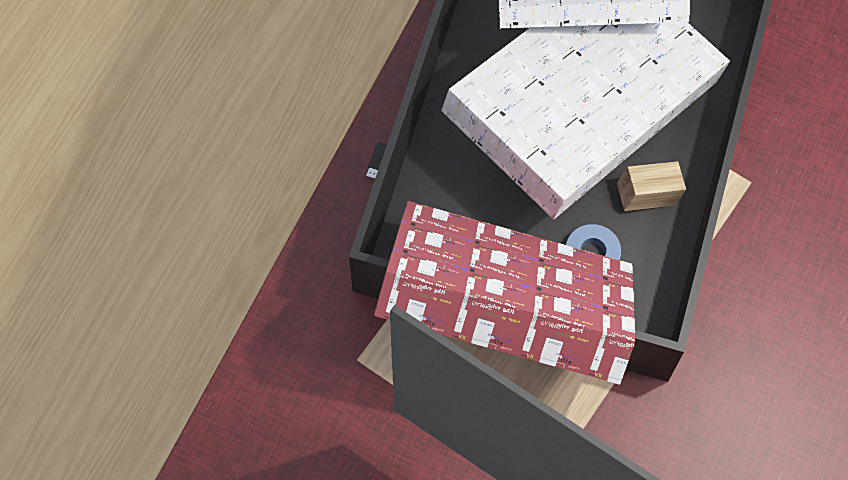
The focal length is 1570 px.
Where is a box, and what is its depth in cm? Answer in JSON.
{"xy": [512, 292], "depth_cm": 174.6}
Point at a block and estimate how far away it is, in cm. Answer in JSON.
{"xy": [651, 186], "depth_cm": 192.4}
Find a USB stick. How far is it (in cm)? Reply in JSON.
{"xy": [376, 160], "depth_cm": 198.9}
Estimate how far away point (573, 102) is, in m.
1.887
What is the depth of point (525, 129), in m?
1.857
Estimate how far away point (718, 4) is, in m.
2.081
